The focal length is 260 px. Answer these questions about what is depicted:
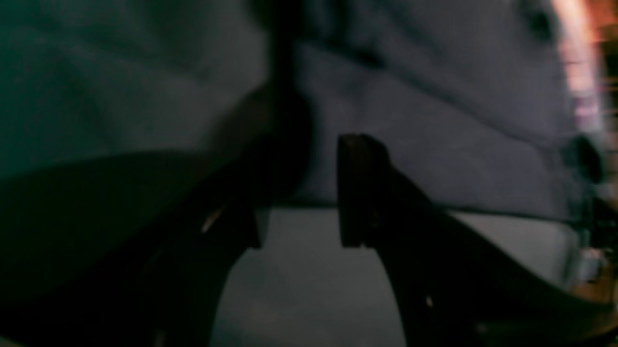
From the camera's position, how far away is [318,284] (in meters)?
0.149

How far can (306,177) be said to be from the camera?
0.146 metres

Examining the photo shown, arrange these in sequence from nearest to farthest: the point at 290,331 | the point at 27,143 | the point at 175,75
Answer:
the point at 27,143 < the point at 175,75 < the point at 290,331

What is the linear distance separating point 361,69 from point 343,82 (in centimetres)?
1.9

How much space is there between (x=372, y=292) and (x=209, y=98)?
15.1 cm

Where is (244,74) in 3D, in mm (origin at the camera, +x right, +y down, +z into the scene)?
(-34, -50, 128)

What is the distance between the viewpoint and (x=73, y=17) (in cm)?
9.2

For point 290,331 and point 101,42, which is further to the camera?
point 290,331

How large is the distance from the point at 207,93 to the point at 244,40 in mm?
34

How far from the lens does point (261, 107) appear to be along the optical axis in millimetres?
132

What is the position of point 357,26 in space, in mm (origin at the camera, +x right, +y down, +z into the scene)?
(28, -97, 169)

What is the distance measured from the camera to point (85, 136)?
0.306 ft

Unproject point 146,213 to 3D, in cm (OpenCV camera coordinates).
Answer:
(-6.6, 1.5, 10.3)

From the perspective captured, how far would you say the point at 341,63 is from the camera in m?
0.161

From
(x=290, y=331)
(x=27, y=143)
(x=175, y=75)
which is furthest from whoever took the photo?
(x=290, y=331)

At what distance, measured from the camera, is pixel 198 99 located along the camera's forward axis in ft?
0.379

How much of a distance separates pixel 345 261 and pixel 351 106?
0.316 ft

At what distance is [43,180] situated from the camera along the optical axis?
0.283 feet

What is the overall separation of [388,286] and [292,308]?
75 millimetres

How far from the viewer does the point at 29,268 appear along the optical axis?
3.30 inches

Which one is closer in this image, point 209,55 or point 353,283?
point 209,55

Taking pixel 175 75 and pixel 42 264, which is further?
pixel 175 75
